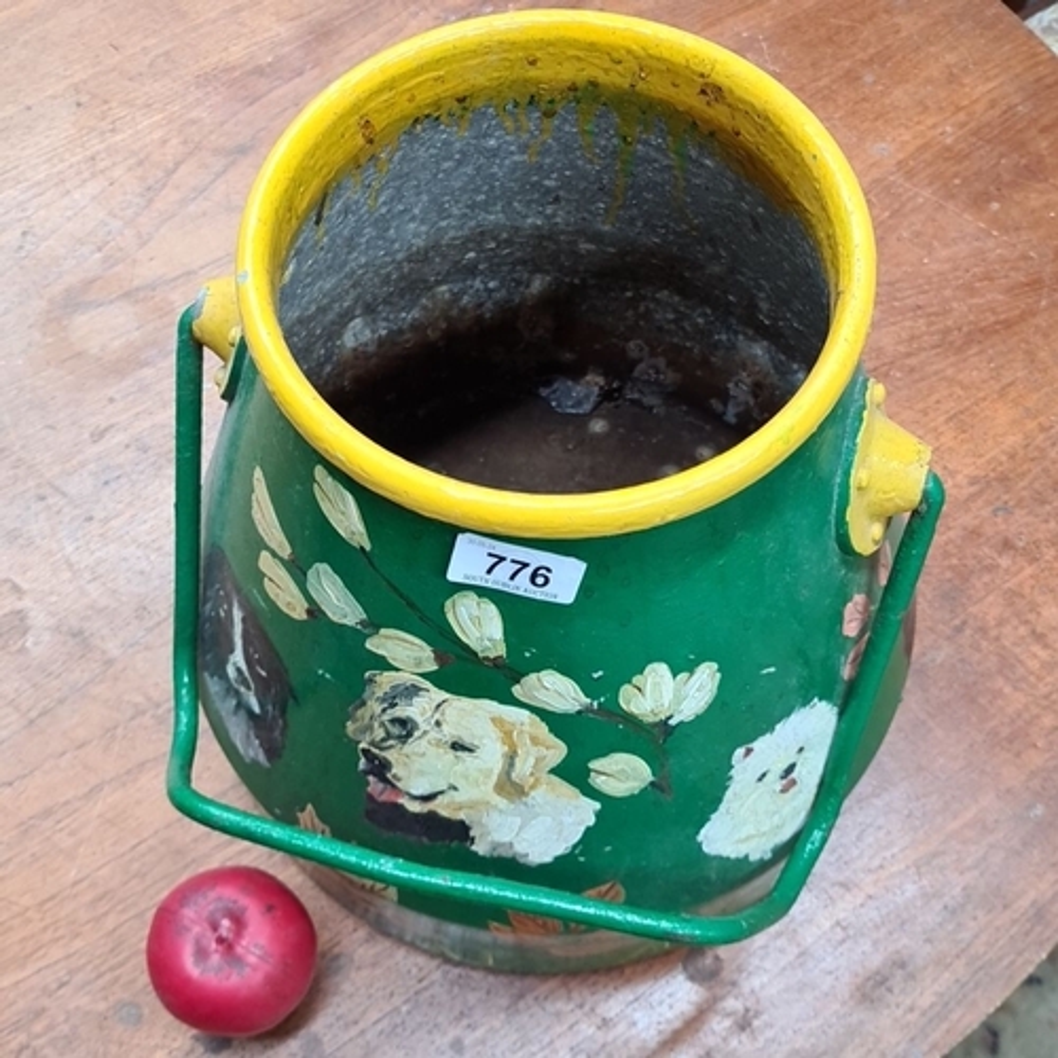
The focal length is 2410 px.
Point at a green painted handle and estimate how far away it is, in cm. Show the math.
Pixel: (479, 881)
Endpoints: (174, 665), (841, 805)
Apparent span = sqrt((841 - 174)^2 + (805 - 665)^2) = 682 px
Actual span ≈ 25.4 cm
Distance from the camera = focal length * actual span / apparent span = 2410 * 25.4 / 682 = 89.8 cm
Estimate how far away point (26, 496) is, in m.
1.107
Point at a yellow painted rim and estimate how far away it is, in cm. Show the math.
Pixel: (498, 75)
Endpoints: (244, 233), (872, 246)
Apparent span = sqrt((872 - 244)^2 + (246 - 233)^2) = 628 px
Actual span ≈ 21.6 cm
Distance from the camera = focal length * actual span / apparent span = 2410 * 21.6 / 628 = 82.9 cm
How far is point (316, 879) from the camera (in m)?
1.026
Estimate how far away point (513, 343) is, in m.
1.054
